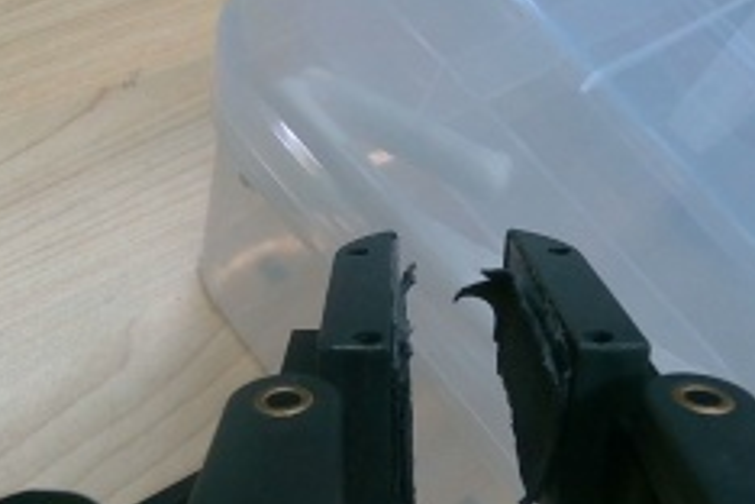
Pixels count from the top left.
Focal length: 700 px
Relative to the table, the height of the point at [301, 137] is 10.9 cm.
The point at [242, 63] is 10.8 cm above the table.
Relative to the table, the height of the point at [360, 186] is 11.2 cm.
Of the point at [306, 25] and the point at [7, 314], the point at [306, 25] is higher.
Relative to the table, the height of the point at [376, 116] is 12.0 cm.
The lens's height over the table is 24.4 cm.
